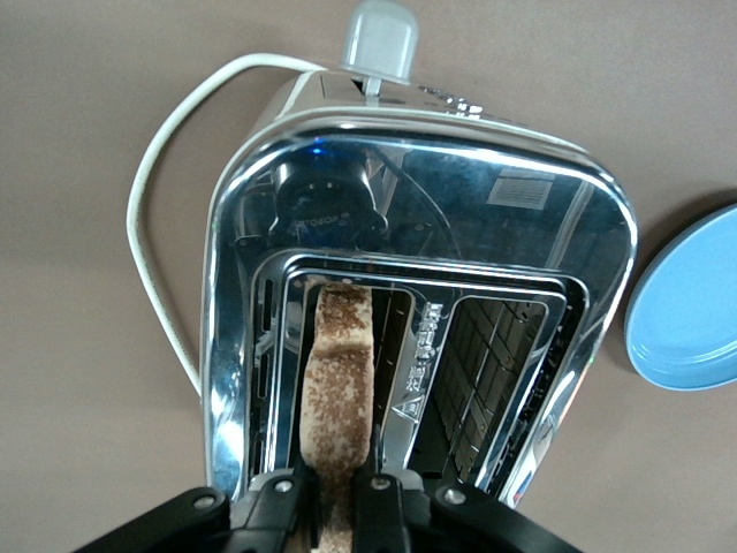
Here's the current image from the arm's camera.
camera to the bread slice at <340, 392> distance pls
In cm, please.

12.7 cm.

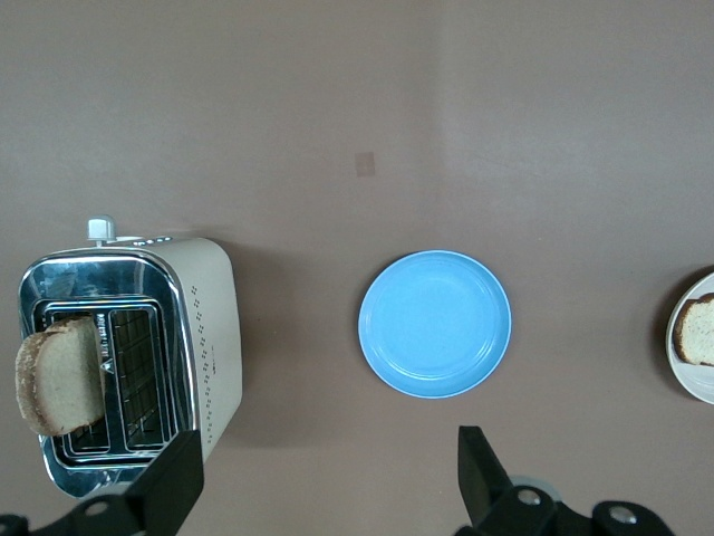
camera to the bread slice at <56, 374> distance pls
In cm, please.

37.1 cm.

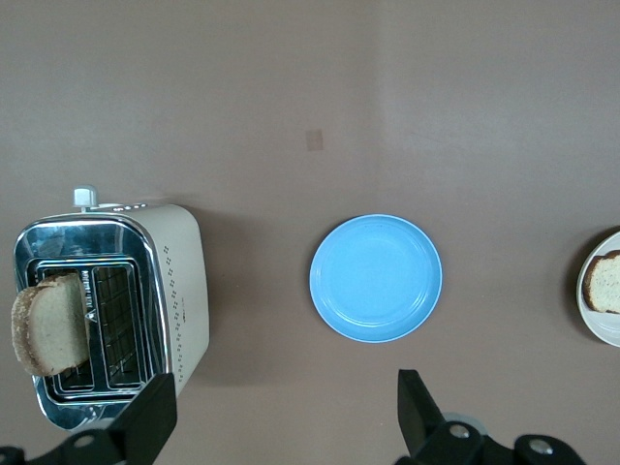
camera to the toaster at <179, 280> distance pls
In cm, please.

44.9 cm.

